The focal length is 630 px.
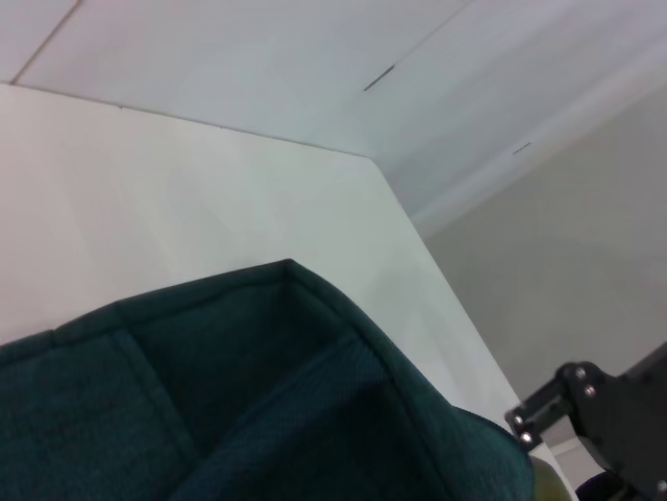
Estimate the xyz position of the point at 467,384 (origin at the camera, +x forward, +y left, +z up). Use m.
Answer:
(0.797, -0.175, -0.164)

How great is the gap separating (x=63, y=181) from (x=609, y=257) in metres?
1.293

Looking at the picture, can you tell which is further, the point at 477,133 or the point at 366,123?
the point at 477,133

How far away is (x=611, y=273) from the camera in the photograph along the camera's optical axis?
144.1cm

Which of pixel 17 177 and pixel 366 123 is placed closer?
pixel 17 177

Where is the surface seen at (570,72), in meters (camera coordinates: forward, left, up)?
(0.981, -0.372, 0.277)

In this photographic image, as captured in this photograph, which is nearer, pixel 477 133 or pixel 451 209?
pixel 477 133

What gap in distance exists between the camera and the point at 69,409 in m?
0.320

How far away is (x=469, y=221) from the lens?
1550 mm

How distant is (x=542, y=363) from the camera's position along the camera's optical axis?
1.512m

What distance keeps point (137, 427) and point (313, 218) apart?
0.399 metres

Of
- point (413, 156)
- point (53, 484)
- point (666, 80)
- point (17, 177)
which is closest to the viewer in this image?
point (53, 484)

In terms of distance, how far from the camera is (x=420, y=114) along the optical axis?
867 millimetres

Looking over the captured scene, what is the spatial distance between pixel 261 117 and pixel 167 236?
0.738ft

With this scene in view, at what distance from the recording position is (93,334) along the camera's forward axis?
0.356 metres

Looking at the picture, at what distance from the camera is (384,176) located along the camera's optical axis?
1.050m

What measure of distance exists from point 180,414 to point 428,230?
1234mm

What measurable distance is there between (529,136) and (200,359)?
1.008 metres

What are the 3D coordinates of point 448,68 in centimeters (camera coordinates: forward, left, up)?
(76.3, -14.5, 22.1)

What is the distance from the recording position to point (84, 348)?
0.346m

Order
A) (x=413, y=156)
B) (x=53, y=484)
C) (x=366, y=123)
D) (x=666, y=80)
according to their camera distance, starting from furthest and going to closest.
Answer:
(x=666, y=80), (x=413, y=156), (x=366, y=123), (x=53, y=484)

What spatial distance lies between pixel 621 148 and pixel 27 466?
54.89 inches

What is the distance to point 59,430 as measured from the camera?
1.019 ft
